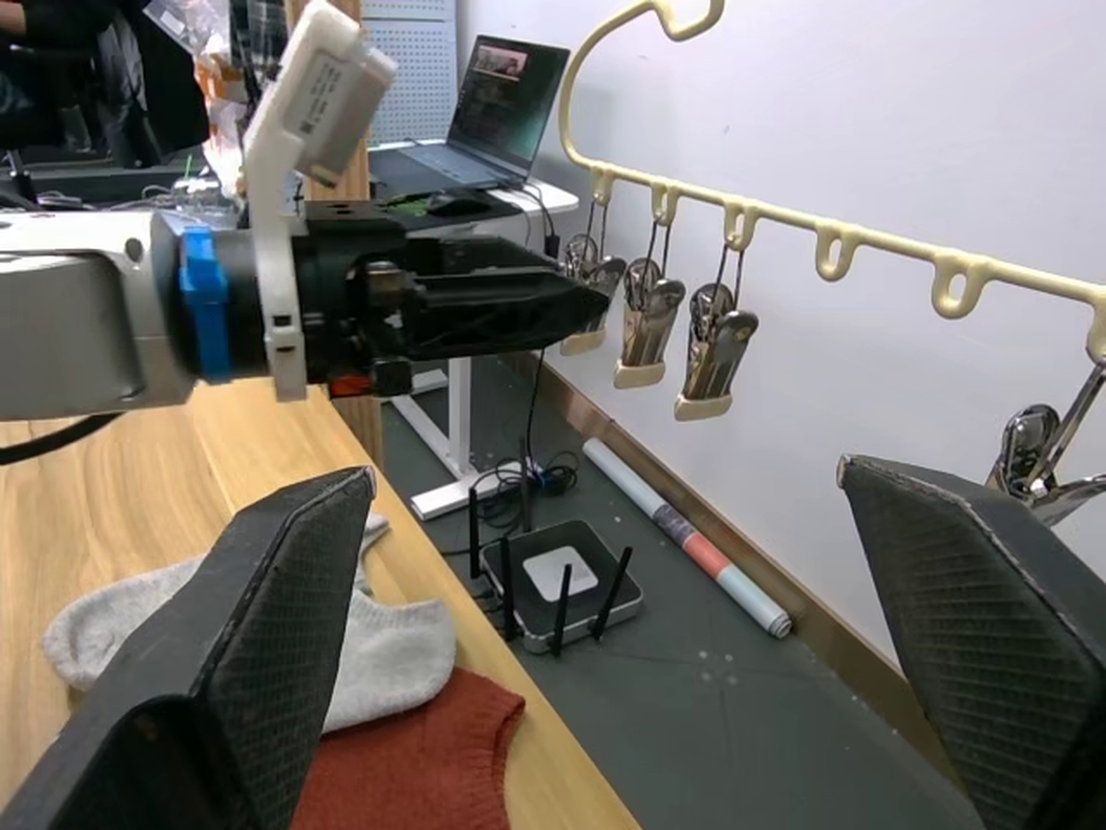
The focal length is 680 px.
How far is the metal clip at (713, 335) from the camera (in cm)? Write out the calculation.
Real size ~ 2.3 cm
Opposite edges: (690, 332), (748, 341)
Size in the image = sqrt((748 - 690)**2 + (341 - 332)**2) = 59 px
Distance = focal length * real size / size in the image = 680 * 2.3 / 59 = 26.5 cm
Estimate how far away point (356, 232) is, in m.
0.226
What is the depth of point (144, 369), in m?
0.216
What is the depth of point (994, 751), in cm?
7.1
